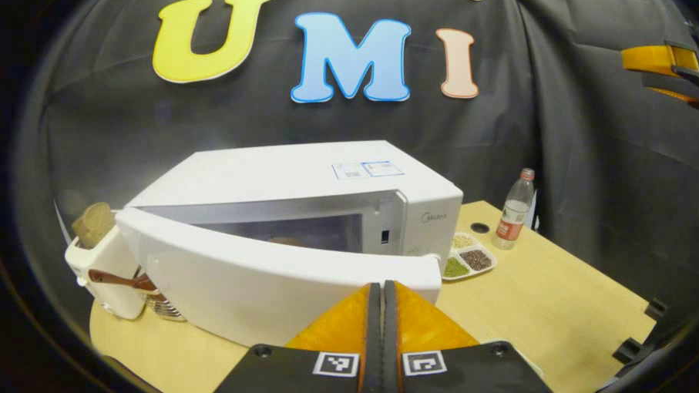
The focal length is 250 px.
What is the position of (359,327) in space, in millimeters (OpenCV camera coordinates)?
(2, 68, 98)

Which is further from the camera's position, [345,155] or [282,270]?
[345,155]

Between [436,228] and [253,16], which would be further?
[253,16]

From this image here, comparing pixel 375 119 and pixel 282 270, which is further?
pixel 375 119

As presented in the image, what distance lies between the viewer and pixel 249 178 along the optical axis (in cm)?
33.2

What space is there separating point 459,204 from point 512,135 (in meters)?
0.813

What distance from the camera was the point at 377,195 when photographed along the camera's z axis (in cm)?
28.7

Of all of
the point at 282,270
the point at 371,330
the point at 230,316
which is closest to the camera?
the point at 371,330

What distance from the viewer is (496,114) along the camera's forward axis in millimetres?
790

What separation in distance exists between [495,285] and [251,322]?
1.570 ft

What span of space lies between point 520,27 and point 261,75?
112.6cm

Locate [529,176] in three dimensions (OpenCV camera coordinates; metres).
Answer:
(0.401, -0.042, 0.446)

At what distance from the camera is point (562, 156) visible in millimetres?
688

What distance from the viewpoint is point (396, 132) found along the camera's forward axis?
74.3cm

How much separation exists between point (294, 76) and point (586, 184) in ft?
3.702

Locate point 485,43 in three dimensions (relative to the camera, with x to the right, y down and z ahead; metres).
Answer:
(0.525, -0.691, 0.688)

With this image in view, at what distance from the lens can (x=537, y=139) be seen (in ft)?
2.665

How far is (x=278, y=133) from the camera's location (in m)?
0.636

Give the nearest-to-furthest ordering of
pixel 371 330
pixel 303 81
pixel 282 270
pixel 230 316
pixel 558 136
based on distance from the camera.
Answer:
pixel 371 330
pixel 282 270
pixel 230 316
pixel 303 81
pixel 558 136

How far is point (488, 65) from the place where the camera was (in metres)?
0.727

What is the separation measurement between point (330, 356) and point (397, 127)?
29.66 inches

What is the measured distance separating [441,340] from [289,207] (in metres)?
0.223

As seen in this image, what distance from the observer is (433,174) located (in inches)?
13.33
